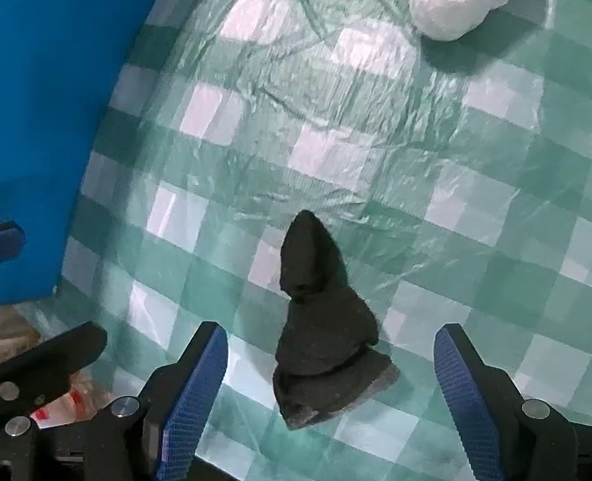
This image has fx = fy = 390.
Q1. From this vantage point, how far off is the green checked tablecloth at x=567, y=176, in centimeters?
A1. Around 15 cm

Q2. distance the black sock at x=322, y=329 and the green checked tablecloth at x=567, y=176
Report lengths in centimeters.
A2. Around 13 cm

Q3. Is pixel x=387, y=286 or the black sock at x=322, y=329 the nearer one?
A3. The black sock at x=322, y=329

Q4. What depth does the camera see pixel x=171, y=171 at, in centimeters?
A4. Around 21 cm

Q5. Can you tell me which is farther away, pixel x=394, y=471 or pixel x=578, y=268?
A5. Pixel x=394, y=471

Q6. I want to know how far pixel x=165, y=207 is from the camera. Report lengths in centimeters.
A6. Around 21 cm

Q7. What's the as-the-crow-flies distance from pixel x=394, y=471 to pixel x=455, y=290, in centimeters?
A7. Around 10 cm

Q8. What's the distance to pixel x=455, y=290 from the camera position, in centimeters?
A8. Around 17 cm

